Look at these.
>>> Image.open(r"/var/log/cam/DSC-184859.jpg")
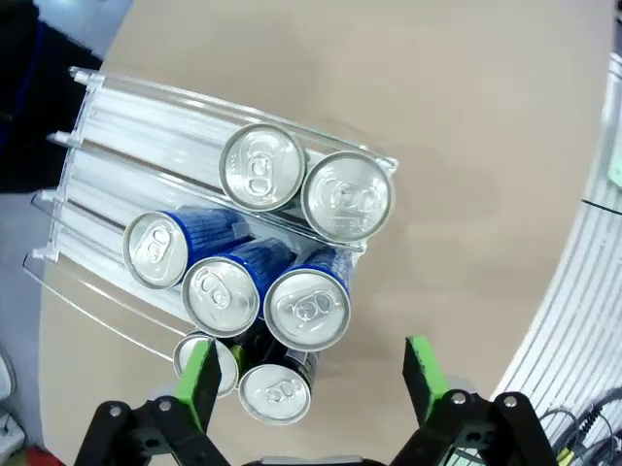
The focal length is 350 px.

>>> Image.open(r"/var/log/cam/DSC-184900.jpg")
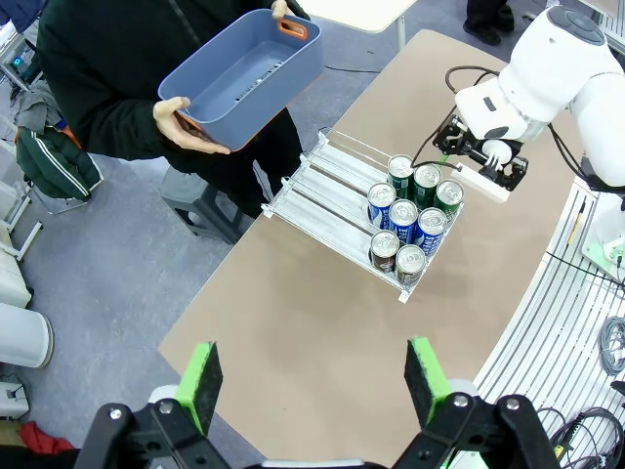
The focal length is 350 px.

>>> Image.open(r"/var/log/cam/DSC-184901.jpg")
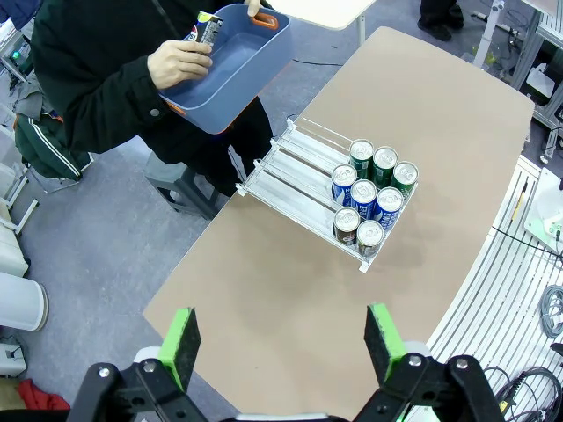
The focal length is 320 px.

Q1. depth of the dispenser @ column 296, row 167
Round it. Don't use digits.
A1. Thirty-two inches

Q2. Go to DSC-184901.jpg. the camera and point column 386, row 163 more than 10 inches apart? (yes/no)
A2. Yes

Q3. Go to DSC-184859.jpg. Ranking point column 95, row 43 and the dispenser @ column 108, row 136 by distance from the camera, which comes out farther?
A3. Point column 95, row 43

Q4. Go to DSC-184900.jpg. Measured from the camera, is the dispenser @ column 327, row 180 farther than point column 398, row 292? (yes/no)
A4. Yes

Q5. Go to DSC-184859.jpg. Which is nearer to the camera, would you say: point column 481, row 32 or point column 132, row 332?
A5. Point column 481, row 32

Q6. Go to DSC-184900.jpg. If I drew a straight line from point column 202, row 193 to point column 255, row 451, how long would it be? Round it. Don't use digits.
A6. Forty-eight inches

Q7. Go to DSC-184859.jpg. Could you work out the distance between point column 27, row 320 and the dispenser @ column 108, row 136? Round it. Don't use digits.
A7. Seventy-two inches

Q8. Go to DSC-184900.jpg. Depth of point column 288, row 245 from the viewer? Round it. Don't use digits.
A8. Thirty-one inches

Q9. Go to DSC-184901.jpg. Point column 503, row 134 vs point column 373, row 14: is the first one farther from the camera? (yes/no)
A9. No

